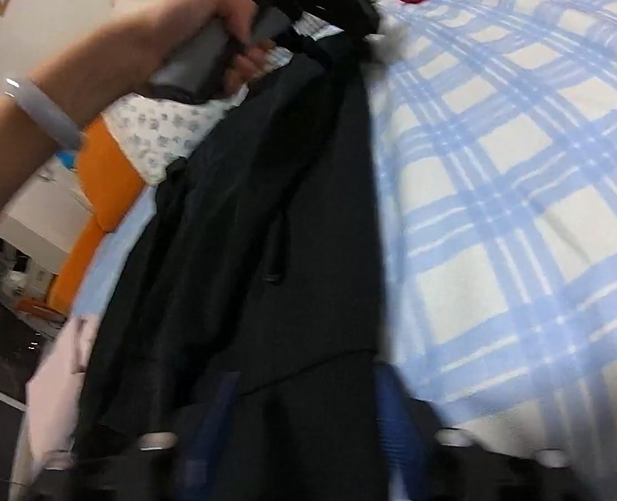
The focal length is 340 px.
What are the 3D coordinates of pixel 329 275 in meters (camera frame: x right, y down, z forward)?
(0.011, 0.013, 0.173)

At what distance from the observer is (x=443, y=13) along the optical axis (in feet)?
0.88

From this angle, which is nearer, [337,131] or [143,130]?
[337,131]

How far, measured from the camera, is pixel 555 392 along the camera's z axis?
7.7cm

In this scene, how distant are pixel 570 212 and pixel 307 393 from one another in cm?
13.3

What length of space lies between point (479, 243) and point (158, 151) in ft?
3.25

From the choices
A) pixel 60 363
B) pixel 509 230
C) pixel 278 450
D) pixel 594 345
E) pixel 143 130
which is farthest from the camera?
pixel 143 130

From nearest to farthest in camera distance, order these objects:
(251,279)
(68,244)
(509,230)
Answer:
(509,230)
(251,279)
(68,244)

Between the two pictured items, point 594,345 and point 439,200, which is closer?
point 594,345

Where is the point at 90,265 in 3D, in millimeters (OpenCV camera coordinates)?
(-938, 44, 1256)

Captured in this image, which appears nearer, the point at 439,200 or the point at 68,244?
the point at 439,200

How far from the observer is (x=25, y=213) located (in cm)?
130.8

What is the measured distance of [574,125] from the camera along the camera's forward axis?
0.359 feet

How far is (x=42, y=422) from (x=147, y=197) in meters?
0.81

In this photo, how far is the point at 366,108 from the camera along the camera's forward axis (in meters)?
0.24

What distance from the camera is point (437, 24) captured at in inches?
10.16

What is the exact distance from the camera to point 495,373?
9.5 centimetres

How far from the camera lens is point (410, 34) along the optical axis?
0.28 m

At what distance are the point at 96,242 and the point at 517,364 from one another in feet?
5.26

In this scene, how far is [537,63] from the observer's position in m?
0.14

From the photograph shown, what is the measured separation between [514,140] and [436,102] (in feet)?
0.23

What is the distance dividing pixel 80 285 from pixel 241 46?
1344mm

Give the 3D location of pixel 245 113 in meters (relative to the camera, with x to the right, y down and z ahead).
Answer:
(-0.102, -0.226, 0.521)
